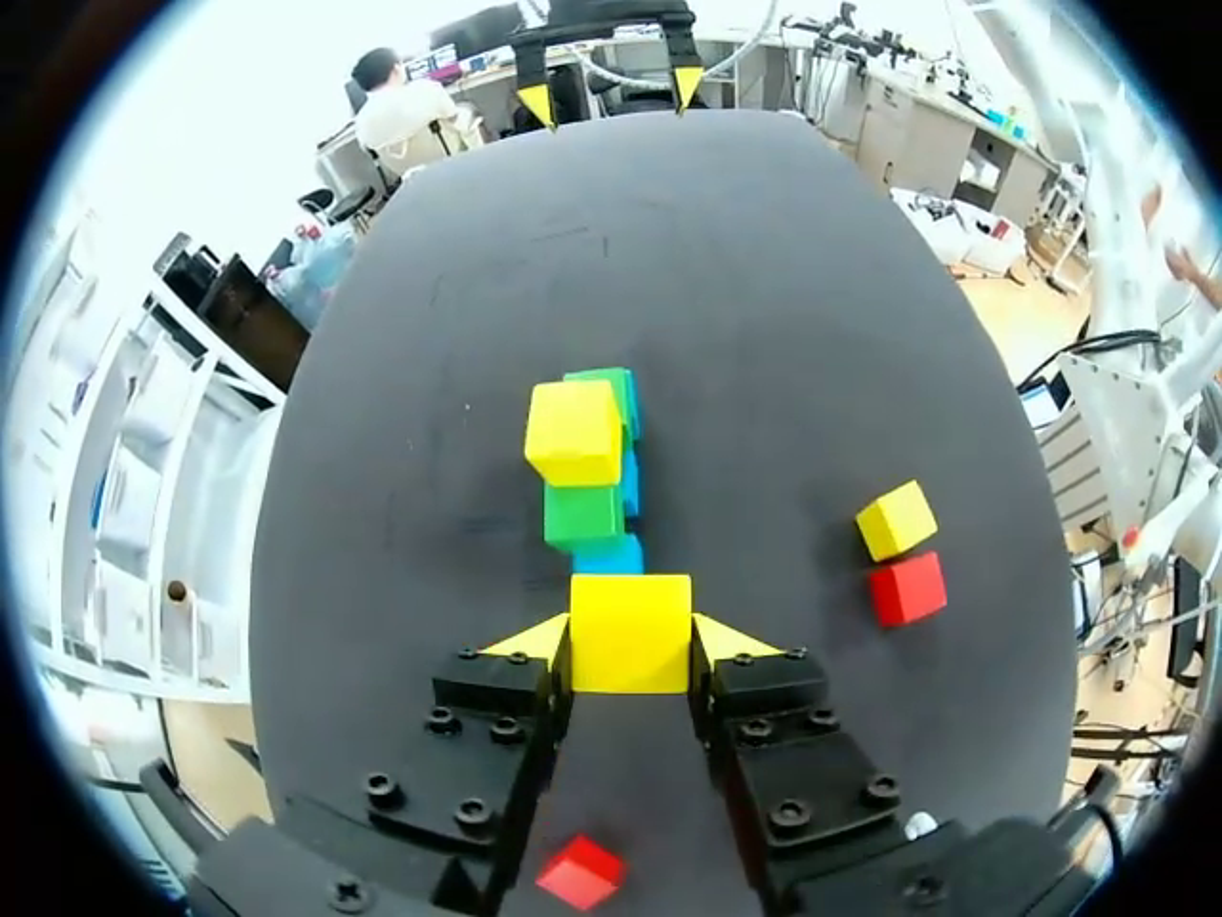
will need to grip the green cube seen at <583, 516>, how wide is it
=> The green cube seen at <583, 516>: about 3.2 cm.
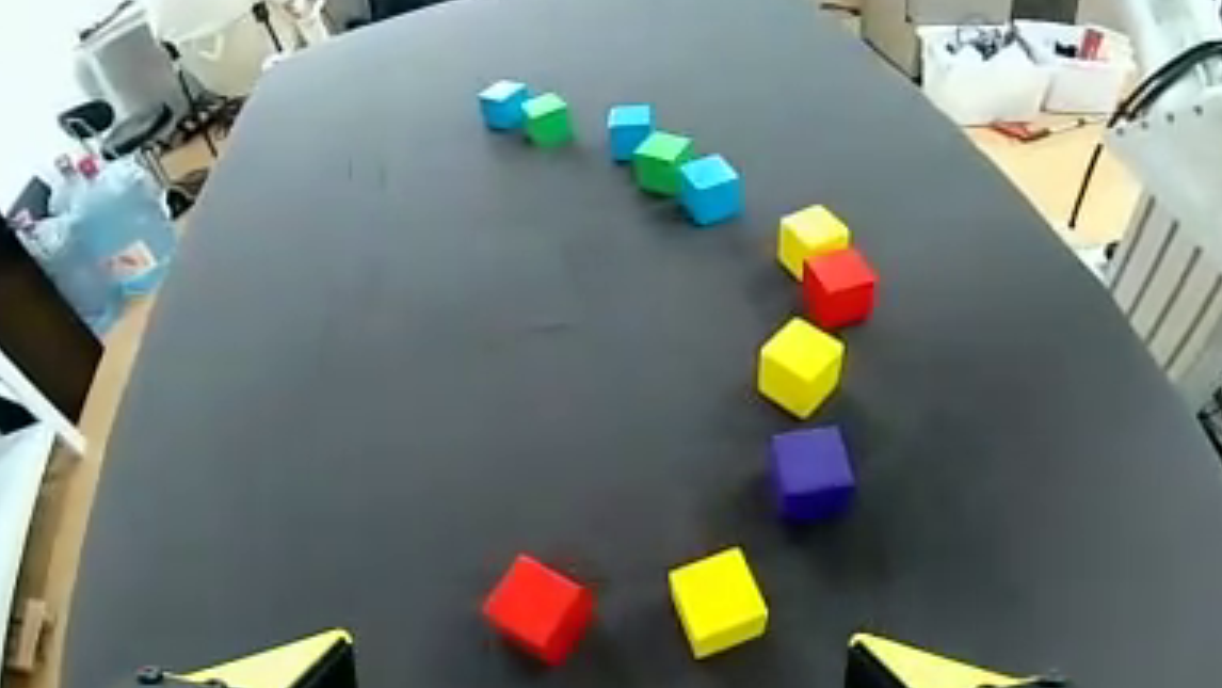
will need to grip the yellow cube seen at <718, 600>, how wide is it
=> The yellow cube seen at <718, 600>: about 3.2 cm.
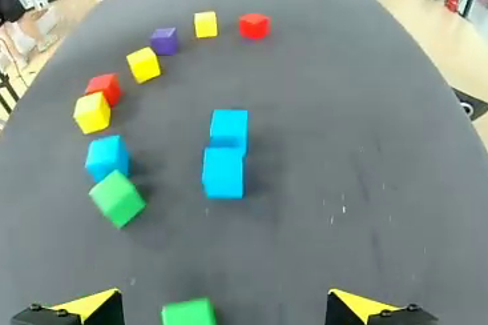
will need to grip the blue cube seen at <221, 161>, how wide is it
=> The blue cube seen at <221, 161>: about 3.0 cm.
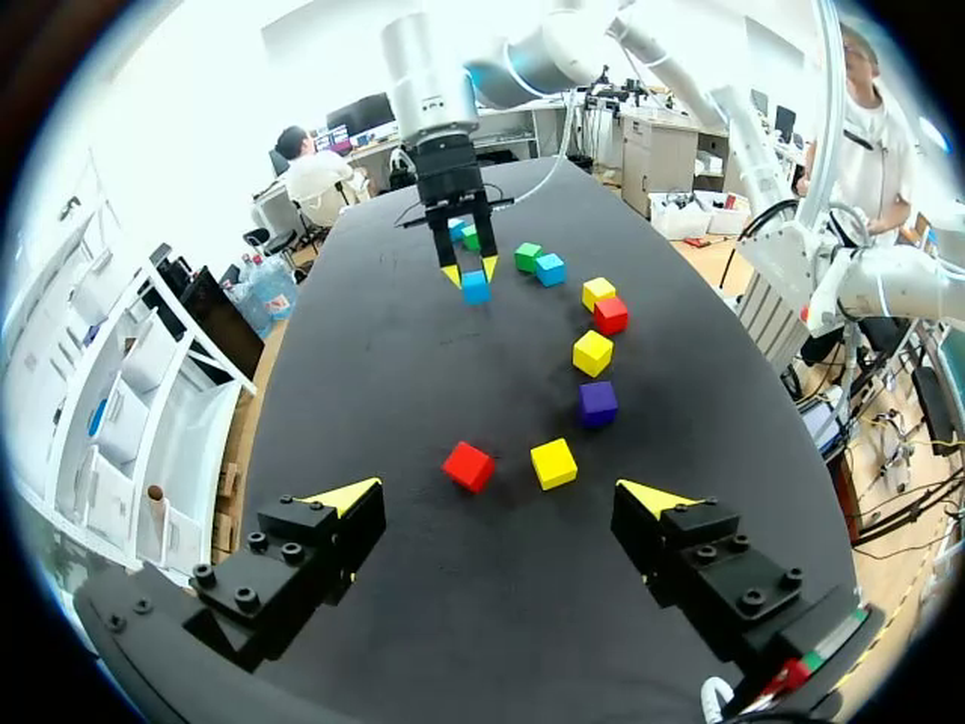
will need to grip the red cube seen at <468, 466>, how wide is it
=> The red cube seen at <468, 466>: about 3.7 cm.
